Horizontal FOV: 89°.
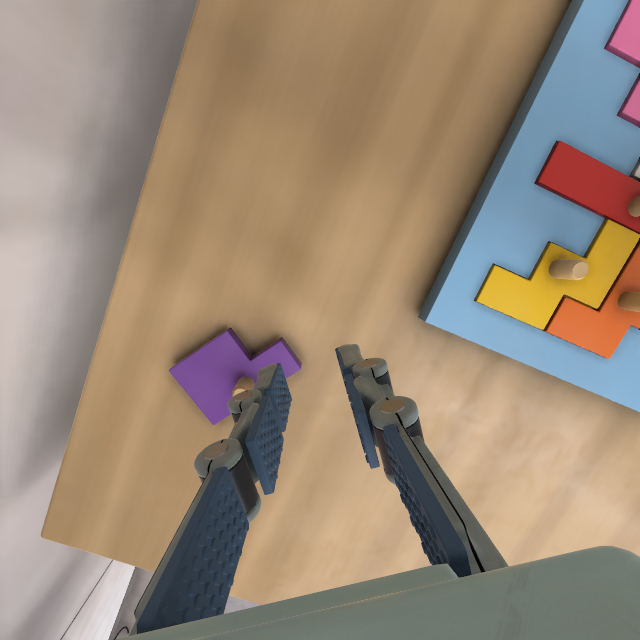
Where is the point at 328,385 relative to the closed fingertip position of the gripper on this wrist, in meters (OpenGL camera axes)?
(0.010, -0.016, -0.091)

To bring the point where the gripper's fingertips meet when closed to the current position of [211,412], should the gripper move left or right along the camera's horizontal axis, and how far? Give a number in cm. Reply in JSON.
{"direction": "left", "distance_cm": 8.0}

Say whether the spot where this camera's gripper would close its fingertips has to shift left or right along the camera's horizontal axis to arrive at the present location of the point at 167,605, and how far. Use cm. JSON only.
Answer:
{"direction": "left", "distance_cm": 2.7}

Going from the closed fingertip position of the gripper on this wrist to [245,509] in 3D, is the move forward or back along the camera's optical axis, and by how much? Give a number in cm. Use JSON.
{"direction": "back", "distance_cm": 5.8}

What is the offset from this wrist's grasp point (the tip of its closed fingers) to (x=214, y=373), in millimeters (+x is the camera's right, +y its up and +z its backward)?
(-75, -4, -75)

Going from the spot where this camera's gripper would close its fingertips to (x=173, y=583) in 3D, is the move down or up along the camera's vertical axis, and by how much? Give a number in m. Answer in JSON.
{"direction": "down", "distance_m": 0.019}

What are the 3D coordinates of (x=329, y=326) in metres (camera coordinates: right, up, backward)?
(0.007, -0.005, -0.248)

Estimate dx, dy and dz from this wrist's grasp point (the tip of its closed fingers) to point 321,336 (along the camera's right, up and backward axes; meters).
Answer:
(0.005, 0.023, -0.083)

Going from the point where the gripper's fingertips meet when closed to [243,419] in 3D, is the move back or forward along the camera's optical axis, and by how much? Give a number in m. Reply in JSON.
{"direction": "back", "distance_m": 0.035}

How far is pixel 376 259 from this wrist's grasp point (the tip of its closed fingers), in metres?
0.117

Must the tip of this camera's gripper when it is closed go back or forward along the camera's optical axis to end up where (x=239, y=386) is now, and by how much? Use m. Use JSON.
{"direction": "forward", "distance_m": 0.058}

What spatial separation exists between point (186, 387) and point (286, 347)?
0.082 metres

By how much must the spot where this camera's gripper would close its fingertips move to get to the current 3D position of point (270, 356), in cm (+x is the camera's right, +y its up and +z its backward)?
(-3.3, 0.9, -7.3)

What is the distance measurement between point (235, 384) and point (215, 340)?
0.037 m

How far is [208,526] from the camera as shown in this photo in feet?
0.278

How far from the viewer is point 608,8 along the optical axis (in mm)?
192

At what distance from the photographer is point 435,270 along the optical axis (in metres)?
0.241

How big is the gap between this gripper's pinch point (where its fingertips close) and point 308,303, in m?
0.092

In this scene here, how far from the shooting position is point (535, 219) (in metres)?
0.216

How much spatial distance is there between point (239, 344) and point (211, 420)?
0.212 feet
